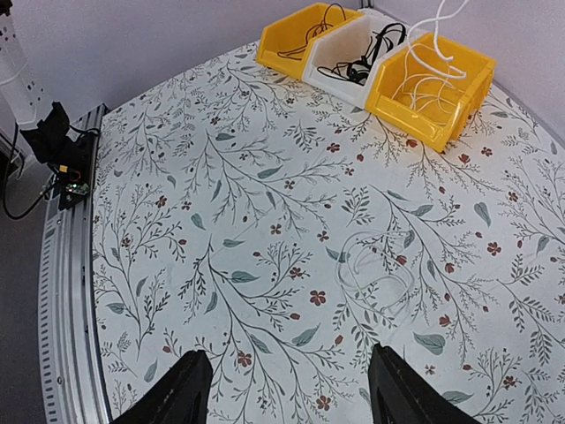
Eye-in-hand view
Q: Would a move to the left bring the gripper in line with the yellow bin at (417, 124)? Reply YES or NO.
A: NO.
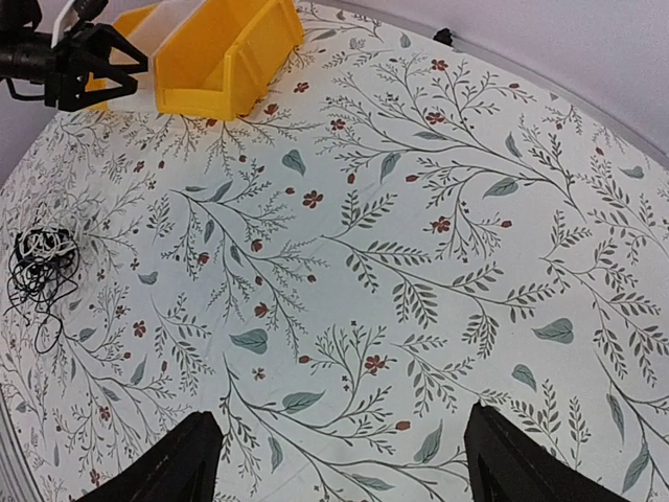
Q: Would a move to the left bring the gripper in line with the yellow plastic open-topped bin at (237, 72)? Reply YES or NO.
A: YES.
